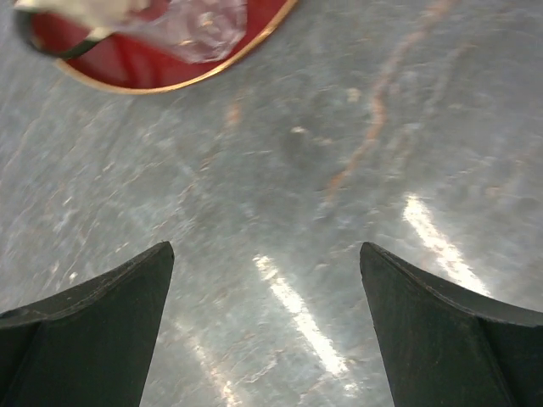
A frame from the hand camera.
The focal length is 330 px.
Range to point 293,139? 10.2 inches
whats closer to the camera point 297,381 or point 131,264 point 131,264
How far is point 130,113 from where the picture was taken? 11.7 inches
